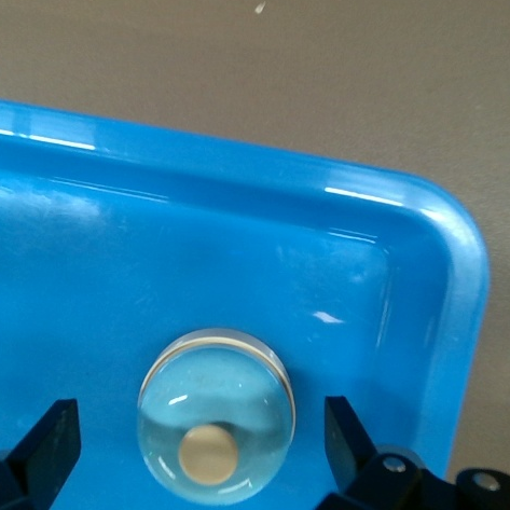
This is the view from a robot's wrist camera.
Q1. Report the horizontal and vertical correction that brings the gripper in line with the blue tray near [458, 315].
A1. 3.5 inches right / 1.6 inches up

Q2. How far would the fingers have to move in a straight line to touch the pale blue dome bell near [216, 416]?
A2. 1.0 inches

Q3. Find the distance between the blue tray near [458, 315] and the camera.
A3. 5.6 inches

